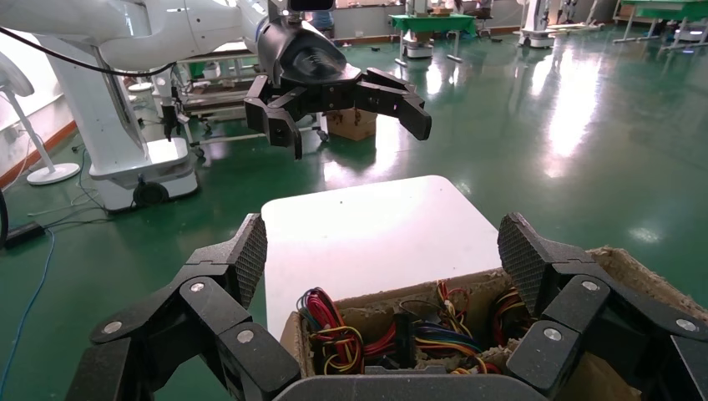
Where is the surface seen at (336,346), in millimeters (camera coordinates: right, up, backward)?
(-19, -133, -342)

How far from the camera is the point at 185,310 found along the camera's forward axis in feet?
0.316

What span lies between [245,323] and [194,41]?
0.656 m

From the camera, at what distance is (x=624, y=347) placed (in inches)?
3.55

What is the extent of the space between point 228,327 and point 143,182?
2.410m

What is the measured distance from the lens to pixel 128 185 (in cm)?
212.6

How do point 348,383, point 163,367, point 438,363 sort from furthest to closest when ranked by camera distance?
1. point 438,363
2. point 163,367
3. point 348,383

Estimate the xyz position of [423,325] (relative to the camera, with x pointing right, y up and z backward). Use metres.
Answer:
(0.063, -0.113, -0.339)

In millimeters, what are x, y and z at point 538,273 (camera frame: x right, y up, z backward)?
(57, -21, -112)

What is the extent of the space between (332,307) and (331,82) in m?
0.228

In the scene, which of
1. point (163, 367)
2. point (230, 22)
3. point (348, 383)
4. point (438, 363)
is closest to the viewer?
point (348, 383)

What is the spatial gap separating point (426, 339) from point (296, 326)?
0.121m

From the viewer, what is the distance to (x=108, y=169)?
6.572 feet

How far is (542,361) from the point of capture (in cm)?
7.1

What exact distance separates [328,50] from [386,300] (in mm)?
274

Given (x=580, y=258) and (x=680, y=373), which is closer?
(x=680, y=373)

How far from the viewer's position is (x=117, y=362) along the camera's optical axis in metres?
0.074

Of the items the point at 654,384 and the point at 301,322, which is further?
the point at 301,322

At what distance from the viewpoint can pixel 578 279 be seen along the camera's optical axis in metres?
0.099

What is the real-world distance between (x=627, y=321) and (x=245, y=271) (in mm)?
110

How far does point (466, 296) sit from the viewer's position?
395mm

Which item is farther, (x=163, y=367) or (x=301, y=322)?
(x=301, y=322)

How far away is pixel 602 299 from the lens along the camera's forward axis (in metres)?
0.091
